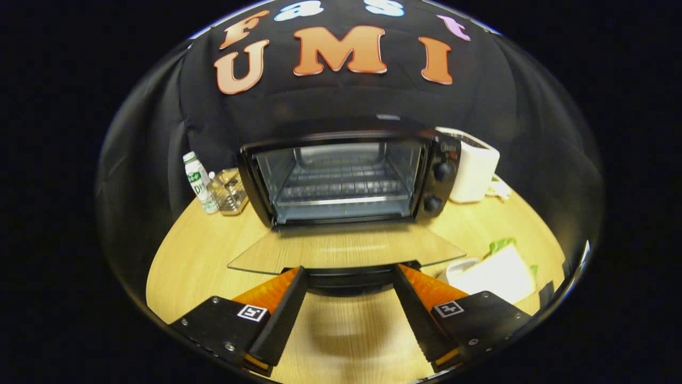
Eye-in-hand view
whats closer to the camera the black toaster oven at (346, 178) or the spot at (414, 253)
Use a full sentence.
Depth-wise, of the black toaster oven at (346, 178) and the spot at (414, 253), the nearer is the spot at (414, 253).
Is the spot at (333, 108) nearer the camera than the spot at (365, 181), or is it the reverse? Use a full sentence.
Of the spot at (333, 108) and the spot at (365, 181), the one in front from the camera's view is the spot at (365, 181).
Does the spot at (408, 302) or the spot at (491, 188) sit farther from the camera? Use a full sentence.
For the spot at (408, 302) versus the spot at (491, 188), the deeper object is the spot at (491, 188).
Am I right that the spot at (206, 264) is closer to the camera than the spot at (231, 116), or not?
Yes.
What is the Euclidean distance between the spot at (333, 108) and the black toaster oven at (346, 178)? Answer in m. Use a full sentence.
A string stretched from the spot at (333, 108) to the black toaster oven at (346, 178) would measure 0.379 m.
